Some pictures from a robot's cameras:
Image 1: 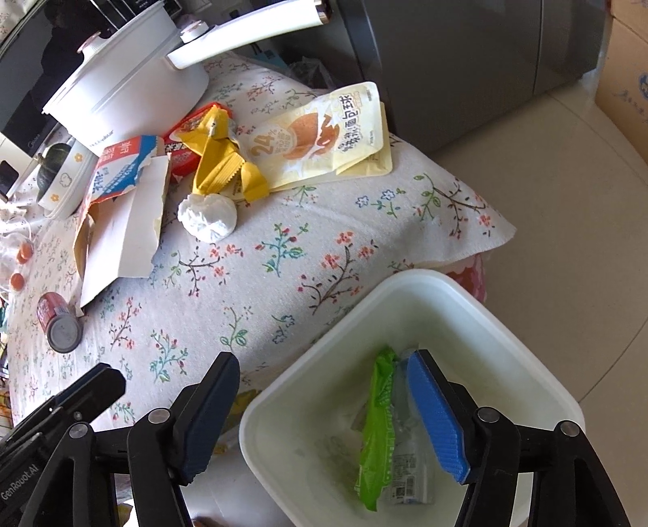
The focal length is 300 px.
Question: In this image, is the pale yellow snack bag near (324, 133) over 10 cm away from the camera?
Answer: Yes

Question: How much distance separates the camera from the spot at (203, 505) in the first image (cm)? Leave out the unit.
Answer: 44.8

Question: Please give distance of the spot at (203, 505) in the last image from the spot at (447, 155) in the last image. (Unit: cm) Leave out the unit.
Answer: 87.7

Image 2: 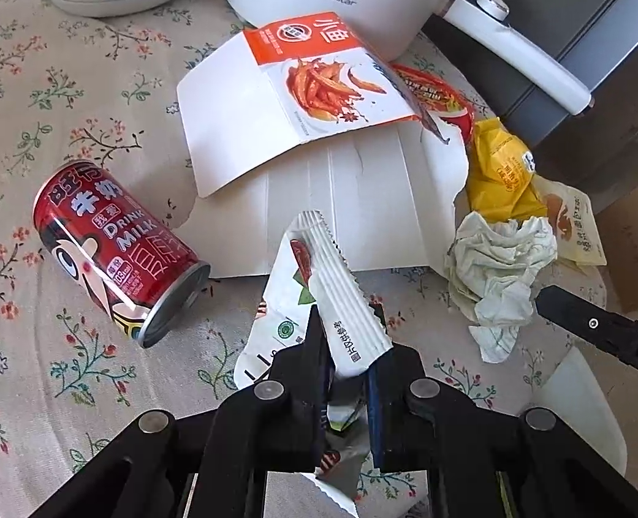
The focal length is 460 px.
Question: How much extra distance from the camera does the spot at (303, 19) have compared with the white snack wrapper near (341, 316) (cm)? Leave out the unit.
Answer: 14.9

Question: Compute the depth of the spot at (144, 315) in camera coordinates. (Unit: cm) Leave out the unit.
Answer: 14.5

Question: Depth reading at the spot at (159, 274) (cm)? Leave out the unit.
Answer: 14.8

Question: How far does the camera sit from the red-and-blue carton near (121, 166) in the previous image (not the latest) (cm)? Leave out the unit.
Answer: 25.9

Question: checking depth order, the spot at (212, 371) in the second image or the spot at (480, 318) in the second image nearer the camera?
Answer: spot at (212, 371) in the second image

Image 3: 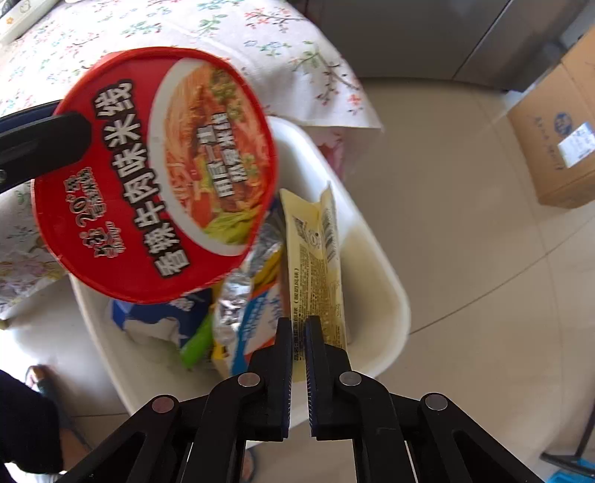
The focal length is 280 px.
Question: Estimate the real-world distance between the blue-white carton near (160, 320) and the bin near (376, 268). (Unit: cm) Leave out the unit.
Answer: 17.4

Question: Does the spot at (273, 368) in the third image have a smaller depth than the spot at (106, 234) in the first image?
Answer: Yes

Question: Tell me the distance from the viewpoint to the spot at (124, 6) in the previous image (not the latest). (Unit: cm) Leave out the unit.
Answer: 24.5

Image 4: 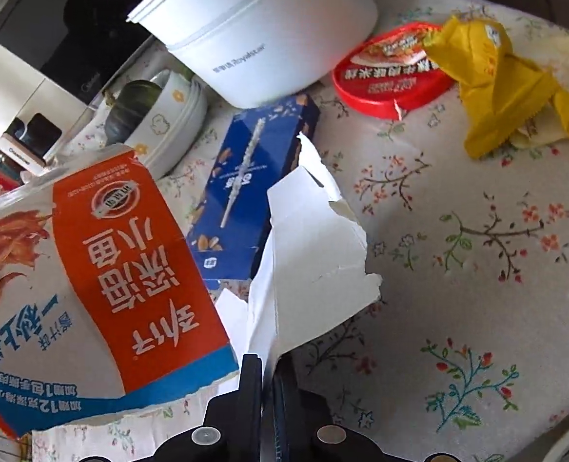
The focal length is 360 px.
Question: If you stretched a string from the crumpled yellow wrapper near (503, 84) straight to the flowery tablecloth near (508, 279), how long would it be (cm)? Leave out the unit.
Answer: 10.9

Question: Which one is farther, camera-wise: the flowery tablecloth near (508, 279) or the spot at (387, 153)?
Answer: spot at (387, 153)

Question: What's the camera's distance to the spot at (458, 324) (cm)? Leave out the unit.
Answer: 16.1

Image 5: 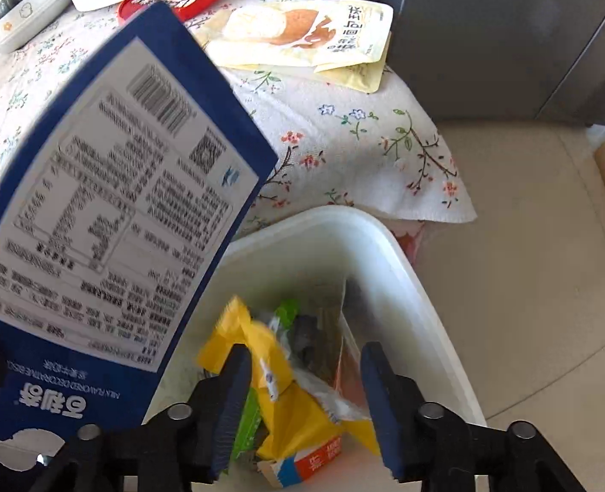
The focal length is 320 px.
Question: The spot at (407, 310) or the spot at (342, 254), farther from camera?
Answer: spot at (342, 254)

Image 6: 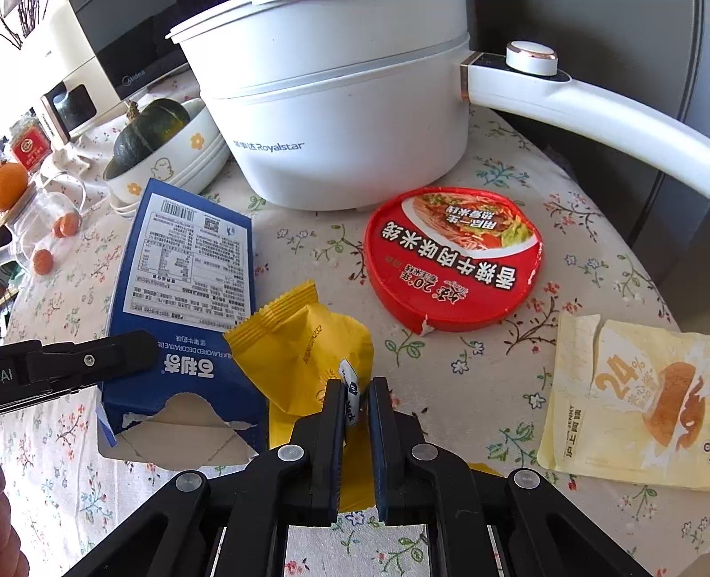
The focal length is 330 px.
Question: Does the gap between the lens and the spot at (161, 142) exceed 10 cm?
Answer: Yes

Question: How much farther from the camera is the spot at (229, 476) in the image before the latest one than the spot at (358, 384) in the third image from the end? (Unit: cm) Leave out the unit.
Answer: 6.0

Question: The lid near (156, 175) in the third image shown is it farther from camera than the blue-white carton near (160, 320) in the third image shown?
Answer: No

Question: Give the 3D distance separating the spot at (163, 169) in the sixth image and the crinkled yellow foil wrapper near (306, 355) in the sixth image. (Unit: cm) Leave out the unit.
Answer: 27.2

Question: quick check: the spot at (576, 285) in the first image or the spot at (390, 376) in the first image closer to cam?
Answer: spot at (390, 376) in the first image

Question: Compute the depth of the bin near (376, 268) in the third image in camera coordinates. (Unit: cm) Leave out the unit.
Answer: 19.8

